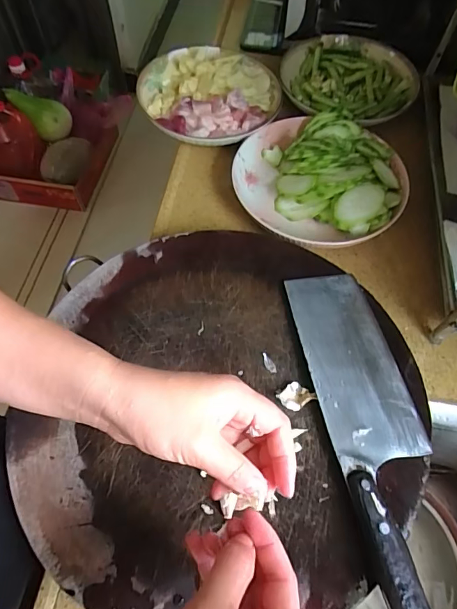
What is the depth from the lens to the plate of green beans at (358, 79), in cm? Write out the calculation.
Edges: (280, 64), (418, 92)
True size parallel to the image plane ≈ 20.5 cm
Apparent size = √((418 − 280)² + (92 − 64)²) = 141 px
Focal length ≈ 430 px
Distance from the camera = focal length × true size / apparent size = 430 × 20.5 / 141 = 62.5 cm
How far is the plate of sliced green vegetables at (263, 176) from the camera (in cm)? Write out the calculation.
Edges: (232, 182), (409, 182)
True size parallel to the image plane ≈ 21.8 cm
Apparent size = 409 − 232 = 177 px
Distance from the camera = focal length × true size / apparent size = 430 × 21.8 / 177 = 53.0 cm
